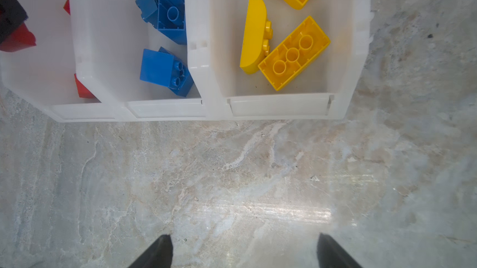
The yellow lego at (257, 29) is not as close as the studded blue brick at (163, 71) to which side edge of the photo, right or left? left
In the camera image, is it false that the yellow lego at (257, 29) isn't on the studded blue brick at (163, 71)'s right? yes
In pixel coordinates where y counts downward from the top row, which of the studded blue brick at (163, 71) or the yellow lego at (257, 29) has the smaller y value? the yellow lego
